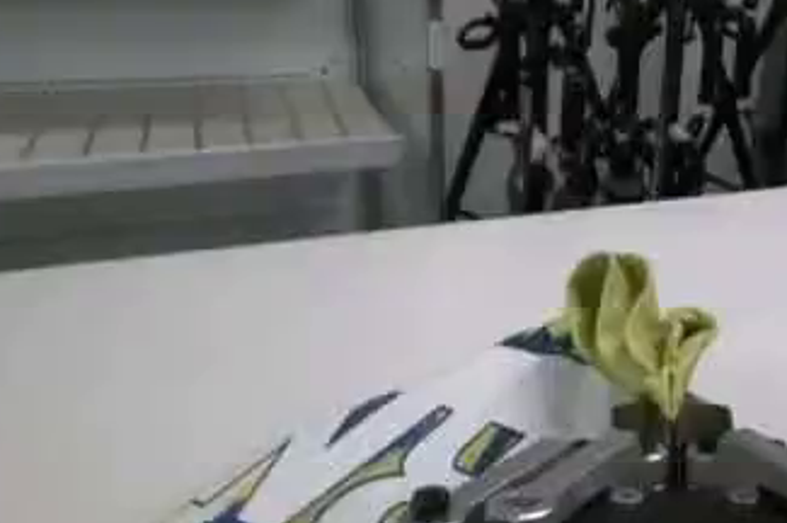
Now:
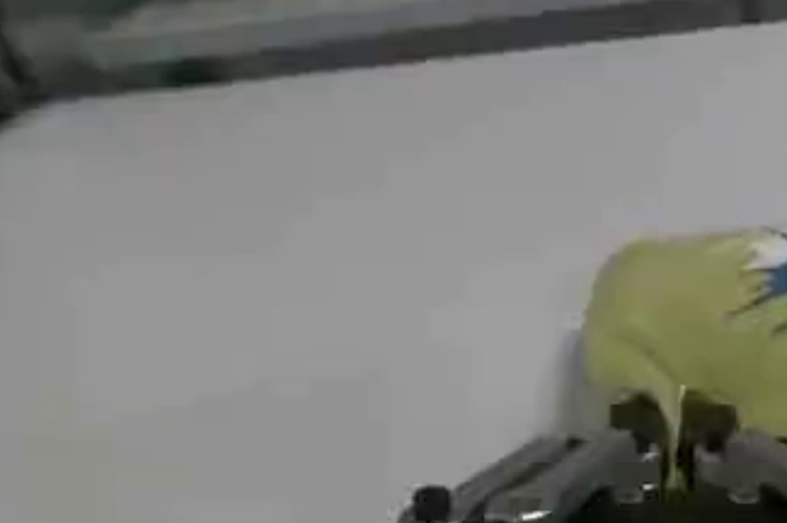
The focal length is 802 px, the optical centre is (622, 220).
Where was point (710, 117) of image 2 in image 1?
[129, 371]
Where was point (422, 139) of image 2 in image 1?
out of view
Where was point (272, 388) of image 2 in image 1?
out of view
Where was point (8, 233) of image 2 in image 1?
out of view
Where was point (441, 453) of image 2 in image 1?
out of view
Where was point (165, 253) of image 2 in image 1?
out of view
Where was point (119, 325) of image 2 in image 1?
out of view
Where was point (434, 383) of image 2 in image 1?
out of view
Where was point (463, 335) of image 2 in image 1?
out of view
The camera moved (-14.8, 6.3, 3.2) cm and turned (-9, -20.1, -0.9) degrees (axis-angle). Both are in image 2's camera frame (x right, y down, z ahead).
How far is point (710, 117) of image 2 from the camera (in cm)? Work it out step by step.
Match in image 1: (129, 371)
Lens distortion: small
With the camera's turn undone = (129, 371) rotated by (9, 20.1, 0.9) degrees = (463, 226)
Parallax in x = 463 − 710 = -247 px
Pixels from centre = 463 − 622 = -159 px
Depth = (focal length × move right − pixels from centre × move ahead) ÷ parallax = (802 × (-14.8) − (-159) × 3.2) ÷ (-247) = (-11869.6 − (-508.8)) ÷ (-247) = -11360.8 ÷ (-247) = 46.0 cm
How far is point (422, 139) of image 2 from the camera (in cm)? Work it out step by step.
Match in image 1: out of view, so can't triangulate
Estimated depth ≈ 46.1 cm
